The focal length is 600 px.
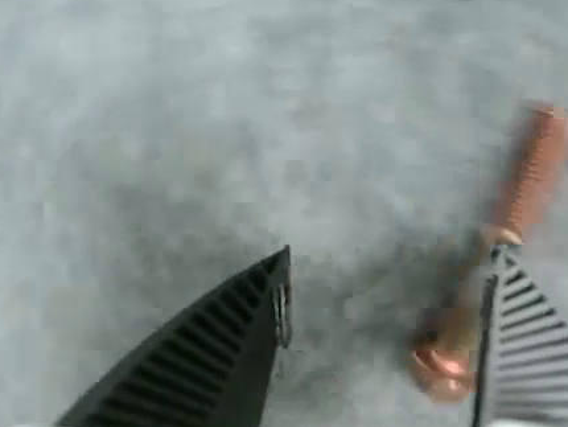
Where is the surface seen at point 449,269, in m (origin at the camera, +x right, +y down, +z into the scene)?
(0.045, 0.015, 0.160)

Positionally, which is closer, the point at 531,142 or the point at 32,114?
the point at 531,142

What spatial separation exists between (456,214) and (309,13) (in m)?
0.064

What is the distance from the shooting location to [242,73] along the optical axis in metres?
0.160

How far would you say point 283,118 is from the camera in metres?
0.161

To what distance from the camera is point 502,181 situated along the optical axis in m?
0.148

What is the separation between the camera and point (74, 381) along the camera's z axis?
225mm

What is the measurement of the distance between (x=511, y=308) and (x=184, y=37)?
0.110 meters

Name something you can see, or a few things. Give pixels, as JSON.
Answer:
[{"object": "copper bolt", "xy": [501, 239]}]

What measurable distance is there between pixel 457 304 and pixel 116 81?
0.116 m

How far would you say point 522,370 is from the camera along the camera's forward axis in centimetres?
8.9

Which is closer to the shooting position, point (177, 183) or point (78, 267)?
point (177, 183)

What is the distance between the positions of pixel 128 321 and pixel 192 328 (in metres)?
0.107

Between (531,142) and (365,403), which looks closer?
(531,142)

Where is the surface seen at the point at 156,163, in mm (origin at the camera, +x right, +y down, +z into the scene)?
(-38, -15, 180)

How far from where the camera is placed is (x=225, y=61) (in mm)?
161

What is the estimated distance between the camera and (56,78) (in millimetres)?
181

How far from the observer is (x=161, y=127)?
0.175 m
